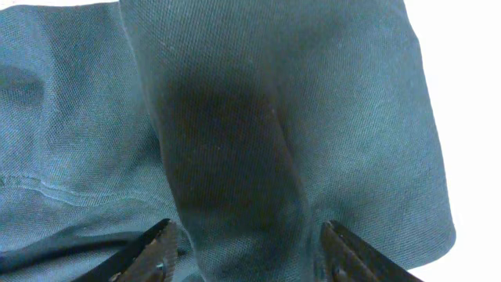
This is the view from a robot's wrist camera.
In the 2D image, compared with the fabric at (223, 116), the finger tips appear lower.
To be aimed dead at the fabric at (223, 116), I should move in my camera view up.
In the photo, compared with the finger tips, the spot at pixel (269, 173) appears higher.
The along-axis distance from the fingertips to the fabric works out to 1.8 cm.
